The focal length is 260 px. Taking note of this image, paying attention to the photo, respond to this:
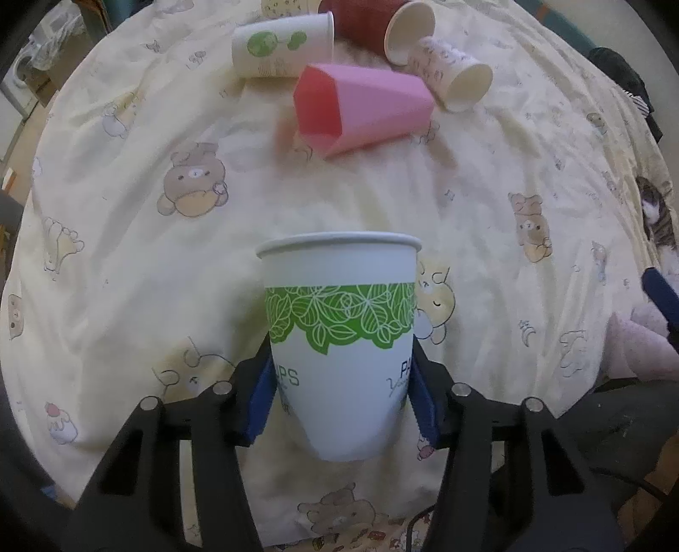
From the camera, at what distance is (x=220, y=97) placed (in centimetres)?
17.1

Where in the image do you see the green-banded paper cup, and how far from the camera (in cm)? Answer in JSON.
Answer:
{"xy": [340, 339], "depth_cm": 8.3}

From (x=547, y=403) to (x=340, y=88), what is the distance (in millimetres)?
276

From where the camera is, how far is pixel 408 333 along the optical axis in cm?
9.5

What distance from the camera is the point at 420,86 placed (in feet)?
0.523

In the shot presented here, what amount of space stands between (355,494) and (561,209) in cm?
32.3

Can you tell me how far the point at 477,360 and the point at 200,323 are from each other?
0.169 m

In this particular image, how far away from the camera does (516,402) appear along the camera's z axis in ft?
0.477

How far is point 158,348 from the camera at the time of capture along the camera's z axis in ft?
0.349

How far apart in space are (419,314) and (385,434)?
0.253 feet

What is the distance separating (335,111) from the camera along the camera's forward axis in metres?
0.131

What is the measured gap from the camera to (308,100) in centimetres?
14.7

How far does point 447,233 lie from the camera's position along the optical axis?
0.174 metres

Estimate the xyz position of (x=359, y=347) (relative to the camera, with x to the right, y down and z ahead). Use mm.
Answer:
(6, 25, 84)

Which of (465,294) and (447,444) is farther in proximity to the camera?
(465,294)

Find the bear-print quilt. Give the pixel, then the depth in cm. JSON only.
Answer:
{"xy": [127, 254], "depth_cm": 12.8}

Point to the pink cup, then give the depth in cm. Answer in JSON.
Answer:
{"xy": [364, 108], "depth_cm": 13.6}

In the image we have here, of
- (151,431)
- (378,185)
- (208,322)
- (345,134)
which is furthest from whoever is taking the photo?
(378,185)

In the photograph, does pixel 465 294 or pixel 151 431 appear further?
pixel 465 294

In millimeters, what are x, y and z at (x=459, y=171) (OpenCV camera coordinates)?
(98, -84, 190)
